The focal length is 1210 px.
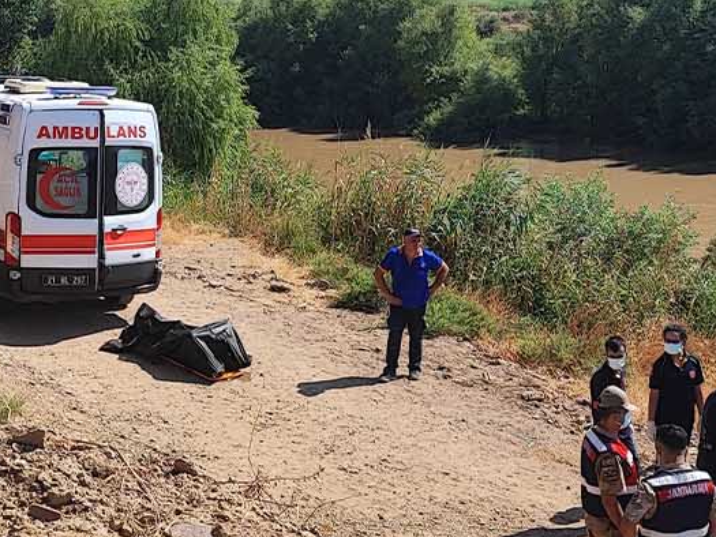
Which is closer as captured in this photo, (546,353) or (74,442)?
(74,442)

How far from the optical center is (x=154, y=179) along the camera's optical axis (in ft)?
43.4

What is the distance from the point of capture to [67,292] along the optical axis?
12.9 metres

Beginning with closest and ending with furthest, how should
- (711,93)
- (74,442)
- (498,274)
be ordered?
(74,442), (498,274), (711,93)

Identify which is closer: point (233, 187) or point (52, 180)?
point (52, 180)

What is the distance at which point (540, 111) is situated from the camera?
2060 inches

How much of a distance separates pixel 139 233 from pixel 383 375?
10.2 feet

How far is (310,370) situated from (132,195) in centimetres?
271

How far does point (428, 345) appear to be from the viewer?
13.7 metres

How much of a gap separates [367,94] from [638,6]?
13919mm

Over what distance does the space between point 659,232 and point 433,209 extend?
3410 millimetres

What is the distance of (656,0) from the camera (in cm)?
4824

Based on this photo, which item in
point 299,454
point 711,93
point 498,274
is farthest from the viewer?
point 711,93

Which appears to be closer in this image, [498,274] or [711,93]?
[498,274]

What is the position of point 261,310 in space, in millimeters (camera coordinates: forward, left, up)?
(14718, 1173, -500)

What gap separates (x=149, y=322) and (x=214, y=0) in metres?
19.0

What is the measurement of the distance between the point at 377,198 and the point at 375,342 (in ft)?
16.9

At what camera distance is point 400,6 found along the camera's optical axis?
5697 centimetres

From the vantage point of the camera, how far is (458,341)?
1395 centimetres

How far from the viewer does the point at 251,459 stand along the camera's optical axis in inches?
388

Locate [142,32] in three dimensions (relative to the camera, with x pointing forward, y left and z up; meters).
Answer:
(28.50, 5.08, 5.58)

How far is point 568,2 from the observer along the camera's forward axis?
5202 centimetres

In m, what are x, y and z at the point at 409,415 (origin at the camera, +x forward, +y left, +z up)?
(11.44, -0.49, -1.37)
